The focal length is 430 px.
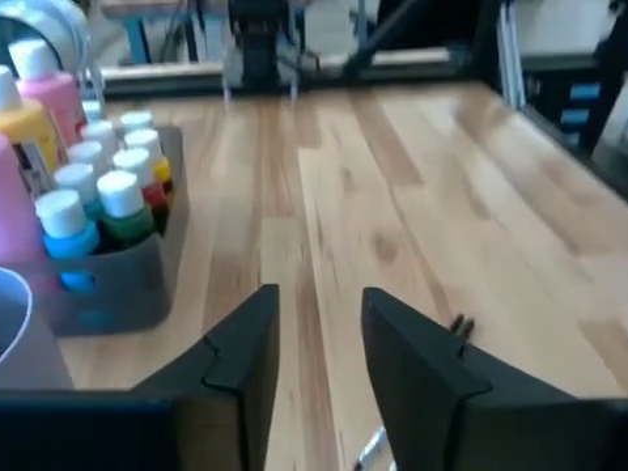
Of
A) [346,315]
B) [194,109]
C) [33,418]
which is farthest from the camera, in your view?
[194,109]

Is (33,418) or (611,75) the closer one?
(33,418)

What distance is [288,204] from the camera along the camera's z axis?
439mm

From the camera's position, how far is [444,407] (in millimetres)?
64

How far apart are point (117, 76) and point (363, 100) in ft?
1.443

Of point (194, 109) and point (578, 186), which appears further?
point (194, 109)

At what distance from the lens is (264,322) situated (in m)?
0.082

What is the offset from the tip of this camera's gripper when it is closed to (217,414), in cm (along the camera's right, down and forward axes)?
(-1.3, 0.0, -6.3)

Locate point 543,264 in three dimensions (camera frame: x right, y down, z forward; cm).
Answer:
(19.1, 2.5, 36.5)

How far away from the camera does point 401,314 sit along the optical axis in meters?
0.087

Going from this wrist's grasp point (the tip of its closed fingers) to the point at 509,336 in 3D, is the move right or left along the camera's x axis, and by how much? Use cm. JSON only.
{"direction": "right", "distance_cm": 13.5}

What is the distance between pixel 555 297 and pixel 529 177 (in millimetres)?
186

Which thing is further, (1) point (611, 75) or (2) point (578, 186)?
(1) point (611, 75)

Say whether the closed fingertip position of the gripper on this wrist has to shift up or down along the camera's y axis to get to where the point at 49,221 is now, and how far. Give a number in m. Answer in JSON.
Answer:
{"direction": "up", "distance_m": 0.029}

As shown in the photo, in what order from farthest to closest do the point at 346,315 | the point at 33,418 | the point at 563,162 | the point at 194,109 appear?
the point at 194,109, the point at 563,162, the point at 346,315, the point at 33,418

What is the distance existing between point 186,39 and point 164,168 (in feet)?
6.482

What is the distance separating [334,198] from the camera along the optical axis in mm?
447

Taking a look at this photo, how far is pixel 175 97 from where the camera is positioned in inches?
27.25

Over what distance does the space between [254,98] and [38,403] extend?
69.4cm

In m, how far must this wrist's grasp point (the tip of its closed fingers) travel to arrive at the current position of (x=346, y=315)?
0.216

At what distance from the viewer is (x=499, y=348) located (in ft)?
0.978

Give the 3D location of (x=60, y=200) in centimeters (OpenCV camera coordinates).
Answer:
(-16.2, -2.2, 25.9)

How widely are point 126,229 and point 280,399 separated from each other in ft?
0.503

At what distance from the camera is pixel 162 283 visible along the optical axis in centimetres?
29.9

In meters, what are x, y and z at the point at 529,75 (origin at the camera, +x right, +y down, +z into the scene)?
(0.348, -0.260, 0.711)

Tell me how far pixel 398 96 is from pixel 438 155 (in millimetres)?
201

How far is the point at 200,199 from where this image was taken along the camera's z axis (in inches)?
17.55
